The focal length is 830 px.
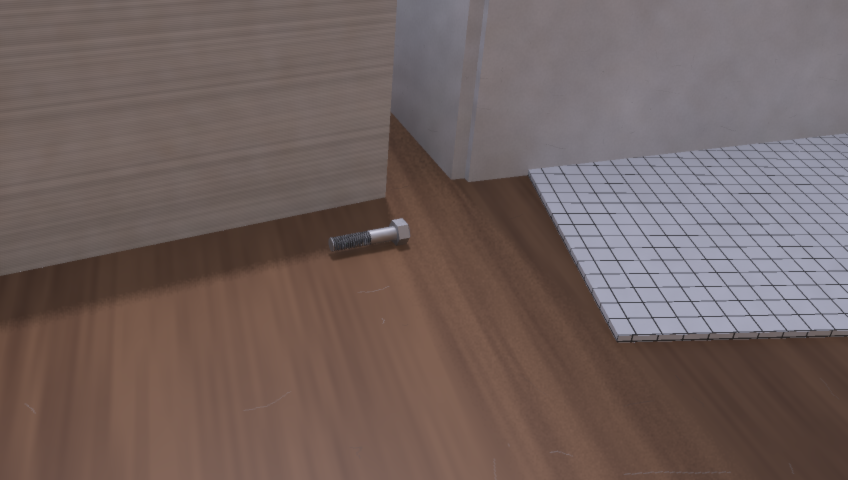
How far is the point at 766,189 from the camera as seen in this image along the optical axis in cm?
33.9

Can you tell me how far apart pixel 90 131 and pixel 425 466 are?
13.9cm

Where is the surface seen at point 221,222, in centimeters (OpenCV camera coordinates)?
(-6.9, -0.6, 28.2)

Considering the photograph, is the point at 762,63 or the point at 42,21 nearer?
the point at 42,21

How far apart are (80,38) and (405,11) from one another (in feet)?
0.511

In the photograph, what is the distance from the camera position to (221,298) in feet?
0.820

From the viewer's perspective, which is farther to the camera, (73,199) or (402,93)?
(402,93)

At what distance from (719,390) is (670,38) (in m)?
0.159

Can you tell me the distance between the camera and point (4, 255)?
24.9cm

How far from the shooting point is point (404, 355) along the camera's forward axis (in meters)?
0.233

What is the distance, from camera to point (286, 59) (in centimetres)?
26.5

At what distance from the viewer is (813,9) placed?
1.152 feet

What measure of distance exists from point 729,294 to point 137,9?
202 mm

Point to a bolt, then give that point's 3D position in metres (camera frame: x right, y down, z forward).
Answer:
(373, 236), at (-0.017, -0.001, 0.277)

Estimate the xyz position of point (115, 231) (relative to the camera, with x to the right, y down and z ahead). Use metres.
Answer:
(-0.098, -0.003, 0.263)

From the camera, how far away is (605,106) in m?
0.336

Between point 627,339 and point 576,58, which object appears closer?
point 627,339

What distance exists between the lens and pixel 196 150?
26.4 centimetres
